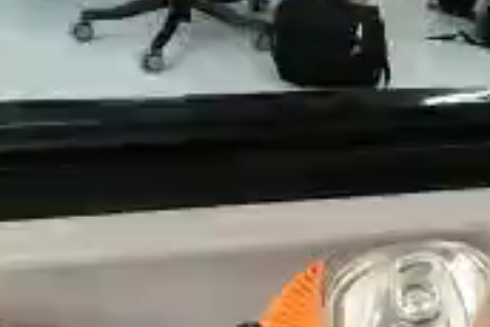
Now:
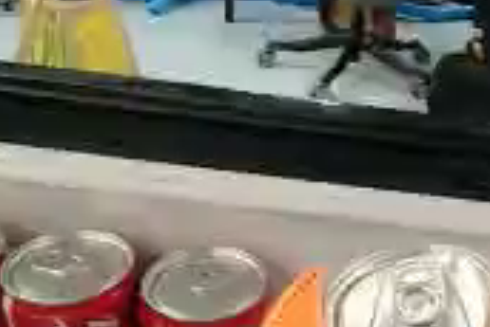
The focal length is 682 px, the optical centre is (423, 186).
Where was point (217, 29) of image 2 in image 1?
[18, 7]
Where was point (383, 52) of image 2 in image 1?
[214, 6]
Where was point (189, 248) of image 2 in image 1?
out of view
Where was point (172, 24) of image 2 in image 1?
out of view
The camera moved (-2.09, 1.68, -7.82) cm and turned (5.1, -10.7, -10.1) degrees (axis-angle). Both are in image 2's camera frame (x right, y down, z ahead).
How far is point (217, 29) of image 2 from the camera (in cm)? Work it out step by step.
Same point in image 1: (18, 7)
Lens distortion: small
Corrected for the turn = (18, 7) rotated by (-5.1, 10.7, 10.1) degrees = (208, 32)
Disparity in x = 208 − 217 = -9 px, too small to triangulate
Depth by eye ≈ 297.2 cm
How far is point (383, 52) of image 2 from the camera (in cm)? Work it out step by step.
Same point in image 1: (214, 6)
Lens distortion: small
Corrected for the turn = (214, 6) rotated by (-5.1, 10.7, 10.1) degrees = (377, 53)
Disparity in x = 377 − 383 = -6 px, too small to triangulate
Depth by eye ≈ 263.5 cm
